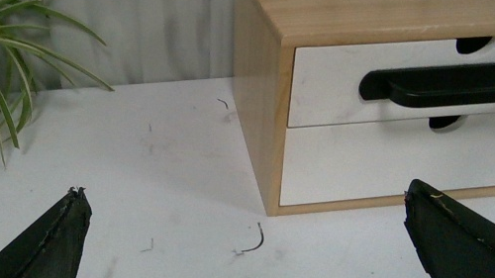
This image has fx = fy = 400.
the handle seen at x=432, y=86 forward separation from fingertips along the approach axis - 20.9 cm
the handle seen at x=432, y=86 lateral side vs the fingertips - right
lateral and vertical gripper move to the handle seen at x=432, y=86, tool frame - right 18.3 cm and down 8.2 cm
